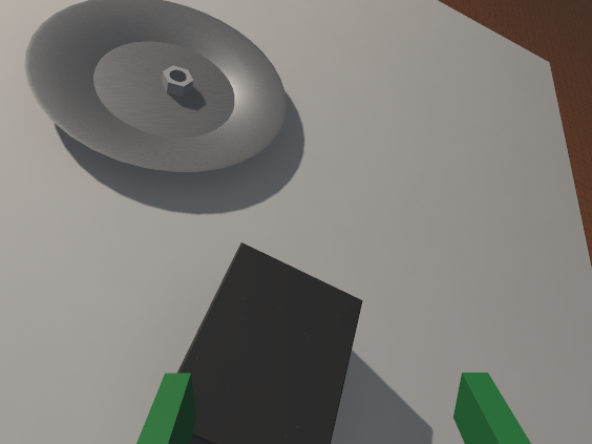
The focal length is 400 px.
| the plate located at (127, 96) range from camera | 27.8 cm |
| nearer of pixel (16, 39) and the box located at (270, 365) | The box located at (270, 365) |
| the nut located at (180, 77) camera depth | 29.9 cm |
